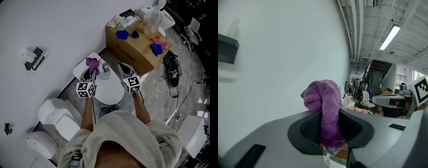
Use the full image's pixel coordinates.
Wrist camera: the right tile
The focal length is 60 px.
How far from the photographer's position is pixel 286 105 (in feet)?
1.520

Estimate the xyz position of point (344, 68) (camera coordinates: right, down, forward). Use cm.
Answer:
(80.0, -56.1, 215.0)

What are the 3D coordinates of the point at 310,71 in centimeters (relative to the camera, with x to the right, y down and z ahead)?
(-12.9, -12.6, 63.3)

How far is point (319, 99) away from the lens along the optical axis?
109 mm

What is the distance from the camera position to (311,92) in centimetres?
11.4

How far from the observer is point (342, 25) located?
3.569ft

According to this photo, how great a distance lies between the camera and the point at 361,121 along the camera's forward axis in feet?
0.193

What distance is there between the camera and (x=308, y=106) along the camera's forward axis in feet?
0.374

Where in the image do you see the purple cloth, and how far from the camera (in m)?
(321,97), 0.108 m

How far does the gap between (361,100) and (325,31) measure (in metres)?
2.838

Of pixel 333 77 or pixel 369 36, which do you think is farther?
pixel 369 36

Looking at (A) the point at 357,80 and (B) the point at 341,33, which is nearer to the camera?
(B) the point at 341,33

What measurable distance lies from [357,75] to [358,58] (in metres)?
1.644

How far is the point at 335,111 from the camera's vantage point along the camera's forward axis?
0.092 meters

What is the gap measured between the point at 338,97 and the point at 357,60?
3.811 m

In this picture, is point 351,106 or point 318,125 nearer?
point 318,125

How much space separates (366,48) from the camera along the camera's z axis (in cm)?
218.2
